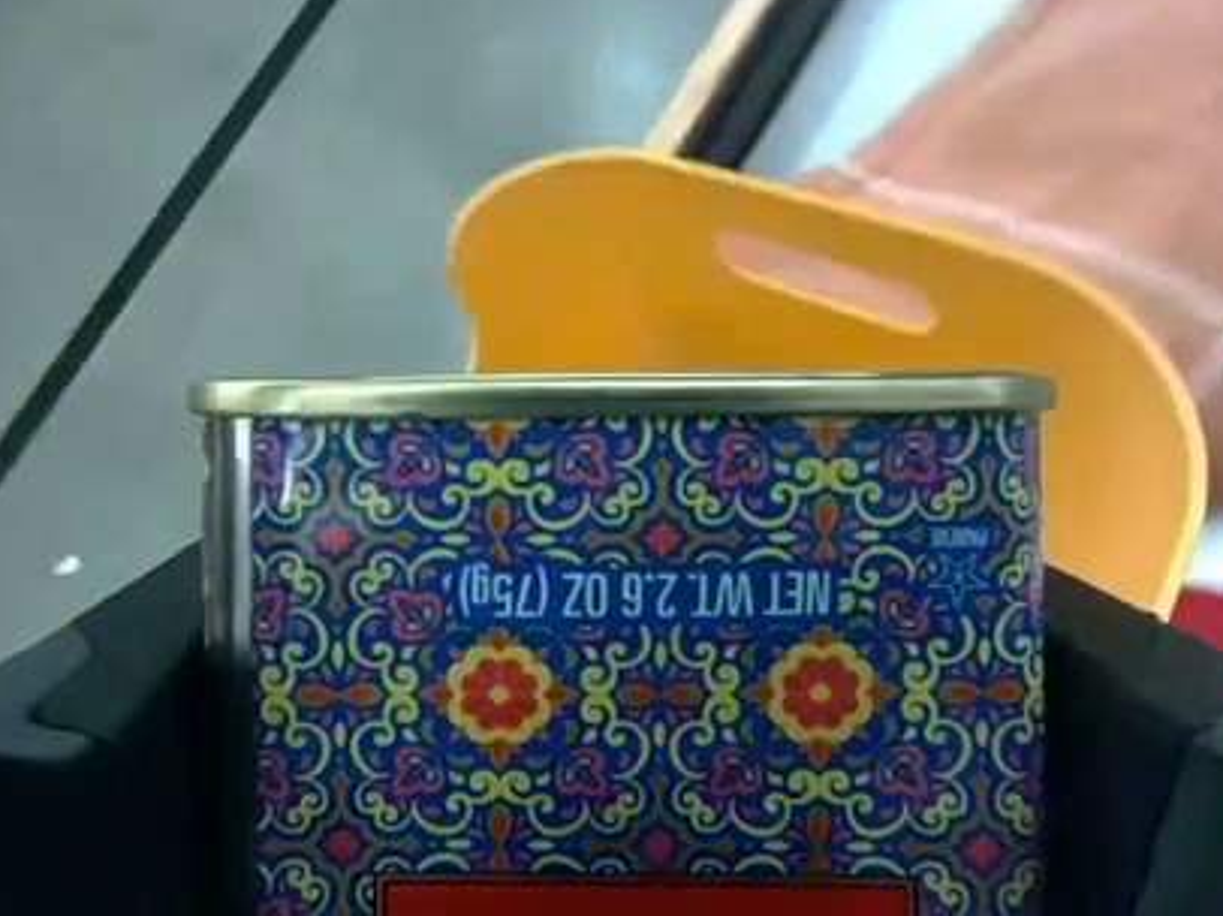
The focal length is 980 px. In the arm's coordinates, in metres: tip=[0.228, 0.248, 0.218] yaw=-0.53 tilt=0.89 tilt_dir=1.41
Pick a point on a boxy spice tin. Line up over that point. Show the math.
Boxy spice tin: at (631, 631)
Spot straight below the gripper: (591, 553)
Error right in the picture: about 0.015 m
Error up in the picture: about -0.017 m
Picture right, in the arm's axes = (cos(yaw), sin(yaw)) = (cos(-0.53), sin(-0.53)) = (0.863, -0.506)
Picture up, in the arm's axes = (-sin(yaw), cos(yaw)) = (0.506, 0.863)
Move = error right * picture right + error up * picture up = 0.015 * (0.863, -0.506) + (-0.017) * (0.506, 0.863) = (0.004, -0.022) m
Target = tip + move = (0.228, 0.248) + (0.004, -0.022) = (0.232, 0.226) m
Length of the move = sqrt(0.004^2 + (-0.022)^2) = 0.022 m
Lined up to begin with (within 0.02 m)? 0.022 >= 0.02, so no
